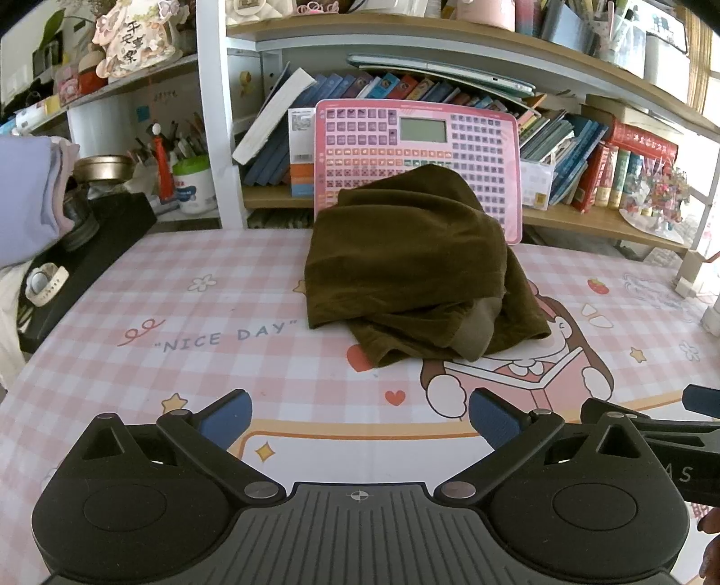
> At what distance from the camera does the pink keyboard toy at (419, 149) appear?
44.7 cm
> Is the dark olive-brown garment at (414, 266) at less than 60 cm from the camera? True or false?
true
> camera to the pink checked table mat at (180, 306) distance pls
36.1 cm
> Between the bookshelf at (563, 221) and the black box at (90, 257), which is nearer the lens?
the black box
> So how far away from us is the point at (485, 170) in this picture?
45.6 cm
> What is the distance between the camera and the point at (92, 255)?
40.1 cm
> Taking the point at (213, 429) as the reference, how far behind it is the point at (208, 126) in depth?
31.2 cm
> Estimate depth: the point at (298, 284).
39.7 cm
